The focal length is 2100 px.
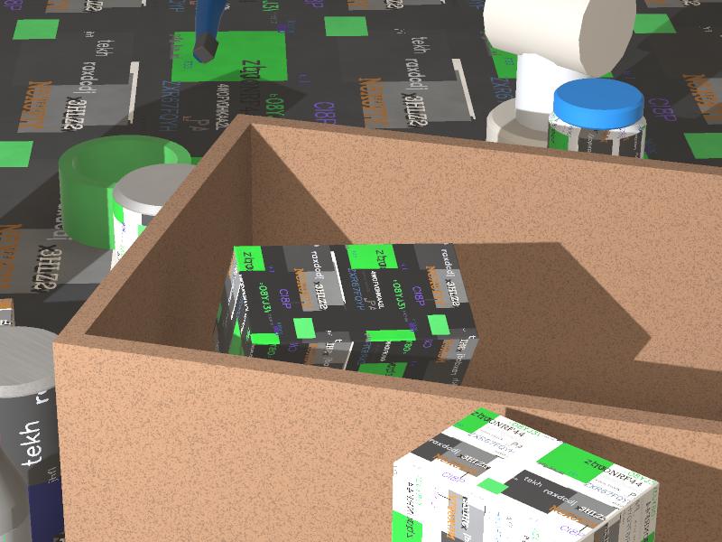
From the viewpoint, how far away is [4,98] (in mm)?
1748

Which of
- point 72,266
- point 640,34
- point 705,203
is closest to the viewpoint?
point 705,203

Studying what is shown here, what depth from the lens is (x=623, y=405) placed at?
1293mm

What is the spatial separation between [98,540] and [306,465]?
0.127 metres

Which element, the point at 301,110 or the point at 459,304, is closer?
the point at 459,304

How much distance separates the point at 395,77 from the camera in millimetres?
1800

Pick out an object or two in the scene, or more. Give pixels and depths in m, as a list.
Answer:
- box (350,309): 1.119 m

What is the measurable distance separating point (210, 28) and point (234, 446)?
1.343ft

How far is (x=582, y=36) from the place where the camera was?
154.7cm

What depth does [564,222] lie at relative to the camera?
124.8cm

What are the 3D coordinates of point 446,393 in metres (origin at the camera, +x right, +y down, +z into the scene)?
(0.040, 0.057, 0.985)

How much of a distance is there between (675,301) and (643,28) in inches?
27.80

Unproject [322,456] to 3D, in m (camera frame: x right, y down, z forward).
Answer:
(-0.019, 0.089, 1.015)

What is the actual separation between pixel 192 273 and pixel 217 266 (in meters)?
0.048

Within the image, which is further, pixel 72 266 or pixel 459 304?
pixel 72 266

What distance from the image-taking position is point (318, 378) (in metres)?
0.997

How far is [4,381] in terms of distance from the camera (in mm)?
1111

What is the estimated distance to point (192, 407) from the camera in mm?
1022
